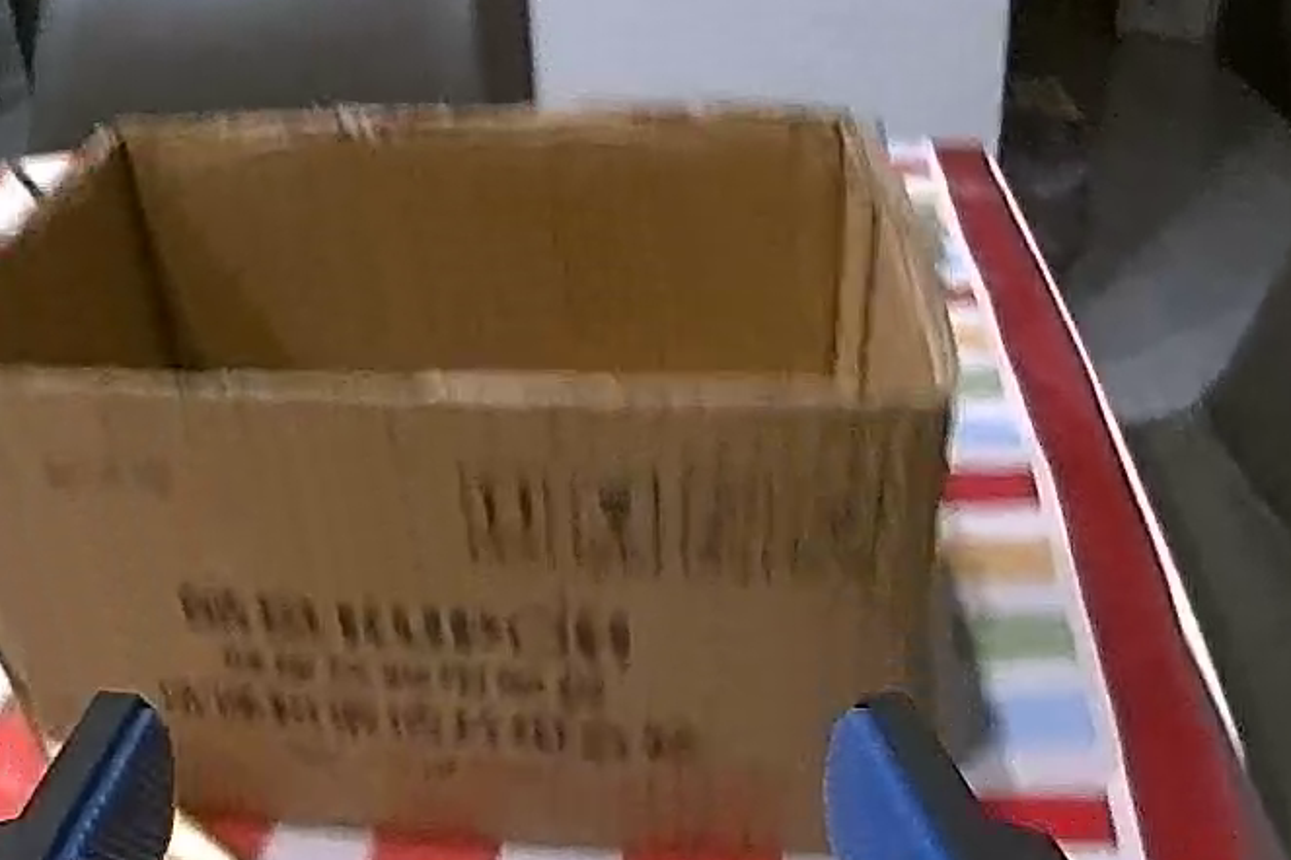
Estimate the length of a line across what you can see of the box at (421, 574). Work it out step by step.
True size: about 20.2 cm
Edge pixels: (420, 829), (425, 113)
Size in pixels = sqrt((425 - 420)^2 + (829 - 113)^2) = 716 px
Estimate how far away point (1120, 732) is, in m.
0.31
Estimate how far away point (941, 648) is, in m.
0.35
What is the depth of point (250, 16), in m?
0.84
